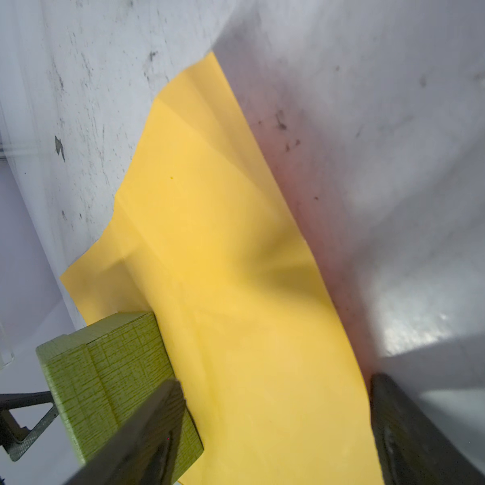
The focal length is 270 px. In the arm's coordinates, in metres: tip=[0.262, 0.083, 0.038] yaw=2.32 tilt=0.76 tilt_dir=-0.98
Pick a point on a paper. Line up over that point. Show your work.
Paper: pixel (246, 272)
Spot straight below the gripper: (316, 352)
Gap right in the image ≈ -0.029 m
Gap up in the image ≈ 0.028 m
Image right, in the arm's axes = (cos(yaw), sin(yaw)) = (cos(2.32), sin(2.32)) = (-0.681, 0.732)
Image up, in the arm's axes = (-sin(yaw), cos(yaw)) = (-0.732, -0.681)
Move = gap right × image right + gap up × image up = -0.029 × (-0.681, 0.732) + 0.028 × (-0.732, -0.681) = (-0.001, -0.040) m
New position = tip + move = (0.262, 0.083) + (-0.001, -0.040) = (0.261, 0.043) m
Length of the move = √((-0.001)² + (-0.040)²) = 0.040 m
Lined up before the move (within 0.02 m)? 0.040 ≥ 0.02, so no
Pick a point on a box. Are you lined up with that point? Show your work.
Box: pixel (100, 378)
Spot straight below the gripper: (316, 352)
Gap right in the image ≈ -0.156 m
Gap up in the image ≈ -0.087 m
Image right, in the arm's axes = (cos(yaw), sin(yaw)) = (cos(2.32), sin(2.32)) = (-0.681, 0.732)
Image up, in the arm's axes = (-sin(yaw), cos(yaw)) = (-0.732, -0.681)
Move = gap right × image right + gap up × image up = -0.156 × (-0.681, 0.732) + (-0.087) × (-0.732, -0.681) = (0.170, -0.055) m
New position = tip + move = (0.262, 0.083) + (0.170, -0.055) = (0.432, 0.028) m
Length of the move = √(0.170² + (-0.055)²) = 0.179 m
Lined up (within 0.02 m)? 0.179 ≥ 0.02, so no
